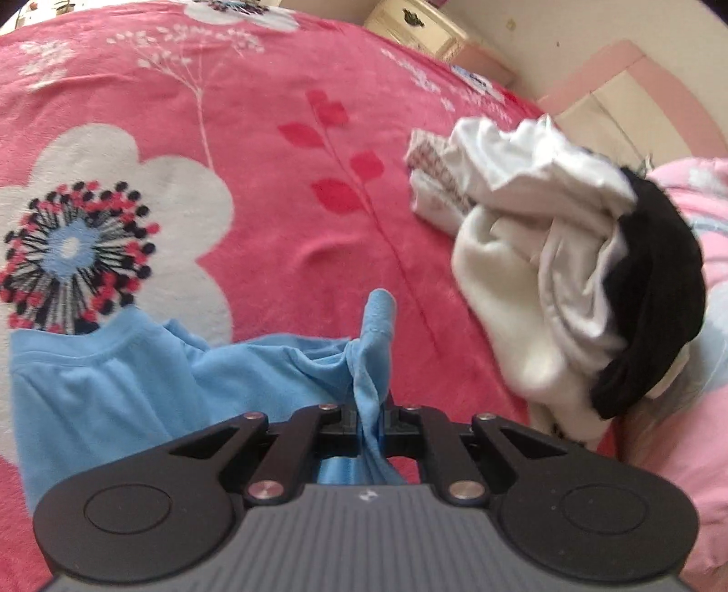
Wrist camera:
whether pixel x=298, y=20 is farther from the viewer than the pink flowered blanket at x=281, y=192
Yes.

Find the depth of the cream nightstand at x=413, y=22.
90.5 centimeters.

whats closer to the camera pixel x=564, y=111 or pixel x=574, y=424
Pixel x=574, y=424.

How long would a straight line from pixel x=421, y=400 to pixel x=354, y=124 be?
30.8 centimeters.

